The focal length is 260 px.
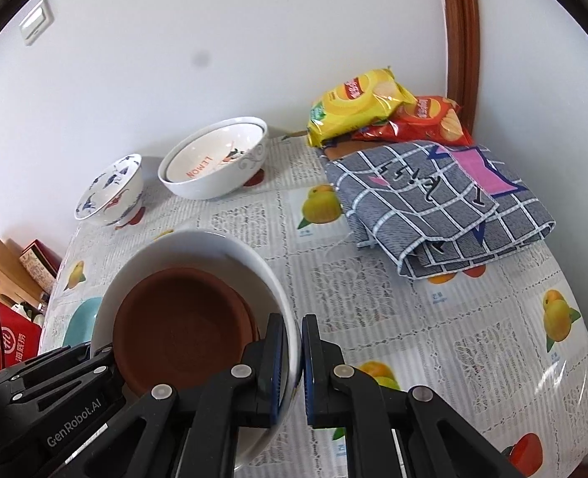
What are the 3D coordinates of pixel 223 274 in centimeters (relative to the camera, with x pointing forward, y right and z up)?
(13.2, -3.8, -1.8)

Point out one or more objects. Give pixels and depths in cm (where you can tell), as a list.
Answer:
- folded grey checked cloth (440, 198): 27.1 cm
- red bag (12, 339)
- large white bowl (203, 244): 12.7 cm
- blue-patterned footed bowl (112, 193)

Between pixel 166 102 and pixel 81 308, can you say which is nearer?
pixel 81 308

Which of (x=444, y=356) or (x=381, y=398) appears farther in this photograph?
(x=444, y=356)

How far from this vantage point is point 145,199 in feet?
1.540

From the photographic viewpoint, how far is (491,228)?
0.236 metres

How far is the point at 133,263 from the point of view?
0.413 ft

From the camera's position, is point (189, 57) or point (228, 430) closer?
point (228, 430)

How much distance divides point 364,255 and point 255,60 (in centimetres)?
39.6

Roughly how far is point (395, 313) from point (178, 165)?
0.421 meters

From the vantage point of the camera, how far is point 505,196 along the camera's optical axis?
241 millimetres

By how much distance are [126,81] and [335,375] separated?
22.34 inches

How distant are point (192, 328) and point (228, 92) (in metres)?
0.457

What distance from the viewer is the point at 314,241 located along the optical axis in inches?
11.97

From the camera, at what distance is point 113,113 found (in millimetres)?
389

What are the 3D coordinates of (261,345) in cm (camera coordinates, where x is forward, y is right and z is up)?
(9.2, -1.2, -4.1)

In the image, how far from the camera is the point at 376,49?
386 millimetres

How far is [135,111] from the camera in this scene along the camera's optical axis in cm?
40.2
